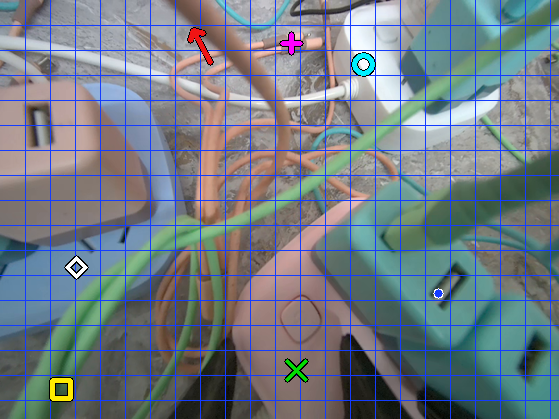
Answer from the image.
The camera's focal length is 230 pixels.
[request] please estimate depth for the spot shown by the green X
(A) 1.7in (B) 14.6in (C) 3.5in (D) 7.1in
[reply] (C)
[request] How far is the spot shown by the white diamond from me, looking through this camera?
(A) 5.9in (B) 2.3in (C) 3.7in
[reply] (C)
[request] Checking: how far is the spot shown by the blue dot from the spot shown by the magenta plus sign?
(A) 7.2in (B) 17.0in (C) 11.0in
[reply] (A)
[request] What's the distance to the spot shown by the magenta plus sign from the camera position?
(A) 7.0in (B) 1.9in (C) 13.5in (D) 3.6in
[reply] (A)
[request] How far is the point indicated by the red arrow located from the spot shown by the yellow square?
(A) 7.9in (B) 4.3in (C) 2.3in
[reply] (A)
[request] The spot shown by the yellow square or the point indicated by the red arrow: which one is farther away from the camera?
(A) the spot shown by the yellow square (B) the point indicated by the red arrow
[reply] (B)
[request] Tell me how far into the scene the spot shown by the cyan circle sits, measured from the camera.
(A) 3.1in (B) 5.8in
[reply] (B)
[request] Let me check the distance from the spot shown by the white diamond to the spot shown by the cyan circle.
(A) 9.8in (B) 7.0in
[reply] (B)
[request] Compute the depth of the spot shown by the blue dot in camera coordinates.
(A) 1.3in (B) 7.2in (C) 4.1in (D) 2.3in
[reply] (D)
